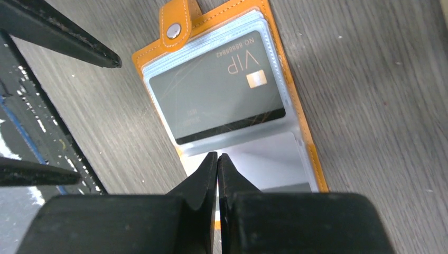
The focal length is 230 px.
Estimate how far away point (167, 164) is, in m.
0.20
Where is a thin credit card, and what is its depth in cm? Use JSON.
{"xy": [216, 94], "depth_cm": 14.9}
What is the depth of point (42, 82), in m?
0.22
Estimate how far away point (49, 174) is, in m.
0.11
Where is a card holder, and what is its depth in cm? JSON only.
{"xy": [213, 71], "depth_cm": 14.4}
